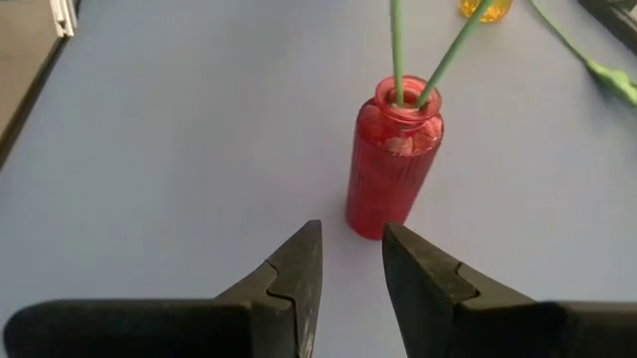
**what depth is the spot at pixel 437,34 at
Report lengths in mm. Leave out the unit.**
426

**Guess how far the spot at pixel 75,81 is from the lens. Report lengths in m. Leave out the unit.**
0.372

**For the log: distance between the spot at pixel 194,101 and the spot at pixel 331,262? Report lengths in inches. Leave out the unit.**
9.2

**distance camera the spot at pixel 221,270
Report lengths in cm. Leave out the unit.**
25.0

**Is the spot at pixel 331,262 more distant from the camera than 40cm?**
No.

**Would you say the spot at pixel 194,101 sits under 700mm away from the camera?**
Yes.

